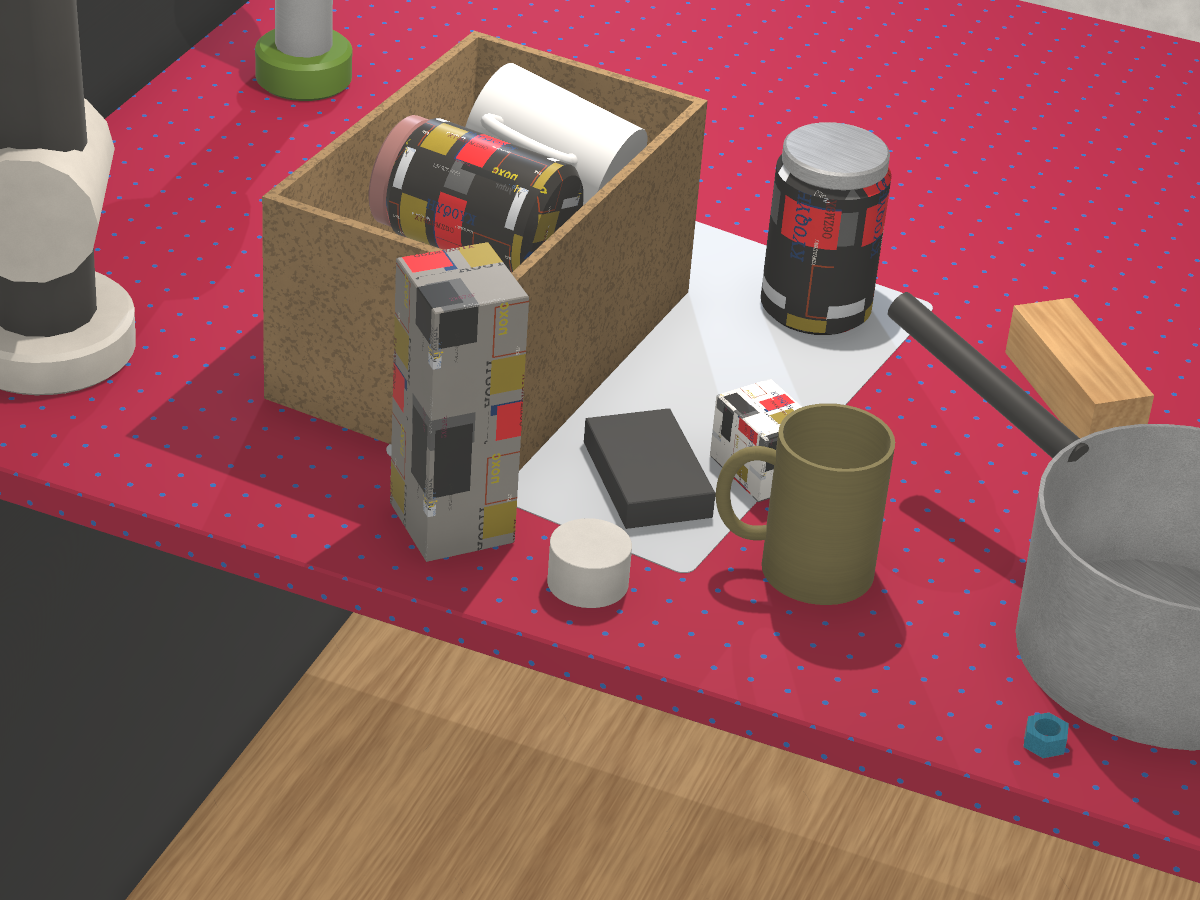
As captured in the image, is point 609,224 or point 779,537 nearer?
point 779,537

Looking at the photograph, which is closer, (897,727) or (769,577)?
(897,727)

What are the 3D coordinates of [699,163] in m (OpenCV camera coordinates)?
(0.075, -0.217, 2.039)

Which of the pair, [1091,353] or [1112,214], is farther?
[1112,214]

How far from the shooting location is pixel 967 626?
5.893ft

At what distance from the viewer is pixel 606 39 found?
2.45 metres

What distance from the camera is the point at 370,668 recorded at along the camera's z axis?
309.4 cm

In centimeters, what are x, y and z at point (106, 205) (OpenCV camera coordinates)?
(-39.7, -19.7, 216.0)

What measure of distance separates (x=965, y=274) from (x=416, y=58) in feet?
1.82

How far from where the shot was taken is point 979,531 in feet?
6.18

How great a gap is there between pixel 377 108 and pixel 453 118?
11.9 centimetres

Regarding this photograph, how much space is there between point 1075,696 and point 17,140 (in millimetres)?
805

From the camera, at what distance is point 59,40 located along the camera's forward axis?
1.82 meters

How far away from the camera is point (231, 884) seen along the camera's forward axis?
2.80 m

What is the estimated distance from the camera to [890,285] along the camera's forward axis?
214.0 cm

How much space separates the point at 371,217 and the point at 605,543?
1.189 feet

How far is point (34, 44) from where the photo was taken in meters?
1.81
